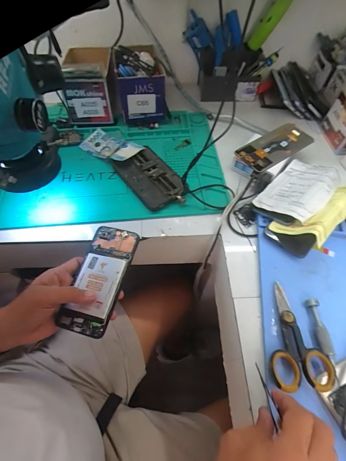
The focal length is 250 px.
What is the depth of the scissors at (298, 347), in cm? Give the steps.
Edge pixels: (273, 287), (335, 381)
True size parallel to the image plane ≈ 15.3 cm
Apparent size = √((335 - 273)² + (381 - 287)²) = 113 px
Distance from the camera = focal length × true size / apparent size = 250 × 15.3 / 113 = 33.8 cm
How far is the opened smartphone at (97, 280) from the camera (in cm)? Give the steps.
Edge pixels: (116, 228), (77, 333)
True size parallel to the image plane ≈ 16.7 cm
Apparent size = √((116 - 77)² + (333 - 228)²) = 112 px
Distance from the camera = focal length × true size / apparent size = 250 × 16.7 / 112 = 37.3 cm
